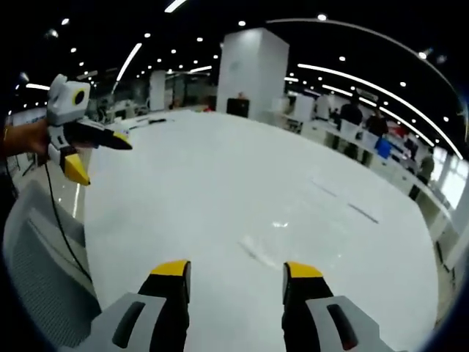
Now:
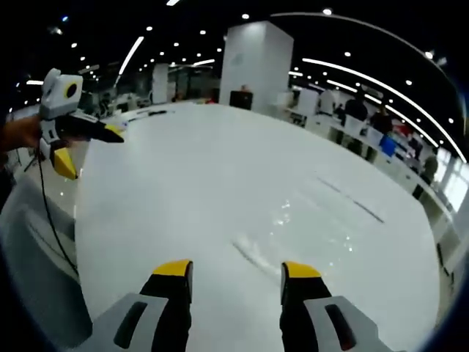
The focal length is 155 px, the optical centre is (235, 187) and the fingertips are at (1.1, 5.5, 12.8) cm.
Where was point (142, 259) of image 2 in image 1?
[151, 261]
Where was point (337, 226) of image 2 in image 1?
[335, 228]
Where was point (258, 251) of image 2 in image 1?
[261, 251]
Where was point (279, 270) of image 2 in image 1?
[281, 270]
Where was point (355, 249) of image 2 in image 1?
[353, 249]
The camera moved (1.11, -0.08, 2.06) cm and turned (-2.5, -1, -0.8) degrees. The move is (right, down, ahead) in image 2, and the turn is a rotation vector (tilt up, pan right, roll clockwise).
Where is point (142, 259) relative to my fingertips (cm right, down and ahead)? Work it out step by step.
In image 1: (151, 261)
Lens distortion: too large to triangulate
Estimated depth ≈ 17.0 cm
Right of the camera ≈ -12.9 cm
Down from the camera ≈ 10.0 cm
Offset = (right, down, depth) - fingertips = (-12.9, 10.0, 17.0) - (1.1, 5.5, 12.8) = (-14.0, 4.5, 4.2) cm
Between the fingers? no
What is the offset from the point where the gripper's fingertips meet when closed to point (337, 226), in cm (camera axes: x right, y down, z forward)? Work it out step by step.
In image 1: (335, 228)
Lens distortion: too large to triangulate
Estimated depth ≈ 25.8 cm
Right of the camera ≈ 20.6 cm
Down from the camera ≈ 7.9 cm
Offset = (right, down, depth) - fingertips = (20.6, 7.9, 25.8) - (1.1, 5.5, 12.8) = (19.5, 2.4, 13.0) cm
Between the fingers? no
